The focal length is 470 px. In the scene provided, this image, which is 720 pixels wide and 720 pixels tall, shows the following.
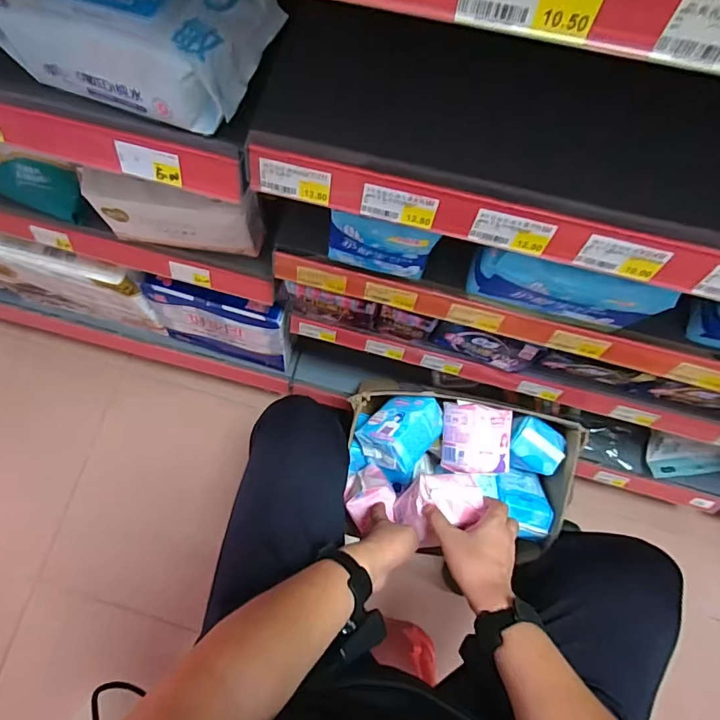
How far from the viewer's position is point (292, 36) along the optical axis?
46.1 centimetres

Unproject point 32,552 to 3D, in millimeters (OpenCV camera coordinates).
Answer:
(-726, 427, 969)

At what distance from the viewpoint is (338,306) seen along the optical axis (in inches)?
25.38

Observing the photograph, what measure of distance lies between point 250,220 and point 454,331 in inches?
12.13

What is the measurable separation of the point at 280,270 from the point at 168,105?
221 mm

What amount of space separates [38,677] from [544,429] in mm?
1137

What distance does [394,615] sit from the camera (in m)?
1.05

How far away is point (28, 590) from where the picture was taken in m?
0.95

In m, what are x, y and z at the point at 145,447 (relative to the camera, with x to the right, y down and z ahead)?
(-0.530, 0.215, 1.110)

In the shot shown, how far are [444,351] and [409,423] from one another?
0.398ft

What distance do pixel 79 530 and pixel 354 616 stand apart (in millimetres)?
844

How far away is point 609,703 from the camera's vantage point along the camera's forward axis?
50.3 cm

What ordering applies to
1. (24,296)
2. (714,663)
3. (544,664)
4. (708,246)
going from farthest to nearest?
1. (714,663)
2. (24,296)
3. (544,664)
4. (708,246)

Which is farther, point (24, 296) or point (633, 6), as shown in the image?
point (24, 296)

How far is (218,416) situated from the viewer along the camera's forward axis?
1141 millimetres

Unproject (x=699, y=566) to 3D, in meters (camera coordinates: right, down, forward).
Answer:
(0.720, 0.446, 1.072)

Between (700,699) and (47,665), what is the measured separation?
1.40 metres

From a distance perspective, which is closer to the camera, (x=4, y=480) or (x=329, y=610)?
(x=329, y=610)

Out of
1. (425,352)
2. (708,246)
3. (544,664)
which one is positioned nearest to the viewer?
(708,246)

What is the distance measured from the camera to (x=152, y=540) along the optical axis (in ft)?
3.52

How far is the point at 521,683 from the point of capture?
41.8cm

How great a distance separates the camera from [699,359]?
1.774 ft

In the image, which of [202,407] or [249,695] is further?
[202,407]
